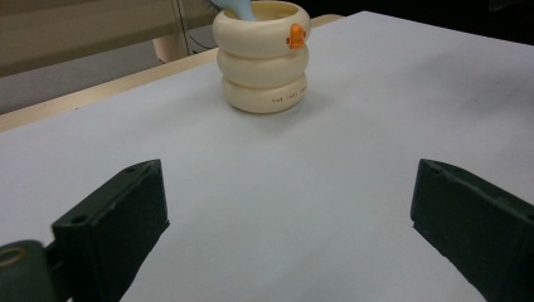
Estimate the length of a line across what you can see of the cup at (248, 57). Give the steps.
True size ≈ 9.7 cm
Edge pixels: (217, 57), (307, 57)
Apparent size = 307 - 217 = 90 px
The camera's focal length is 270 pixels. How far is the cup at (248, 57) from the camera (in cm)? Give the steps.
Depth = focal length × true size / apparent size = 270 × 9.7 / 90 = 29.1 cm
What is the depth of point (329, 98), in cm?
34.2
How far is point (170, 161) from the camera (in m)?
0.262
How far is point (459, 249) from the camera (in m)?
0.075
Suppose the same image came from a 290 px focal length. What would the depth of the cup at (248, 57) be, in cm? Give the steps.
Depth = focal length × true size / apparent size = 290 × 9.7 / 90 = 31.3 cm
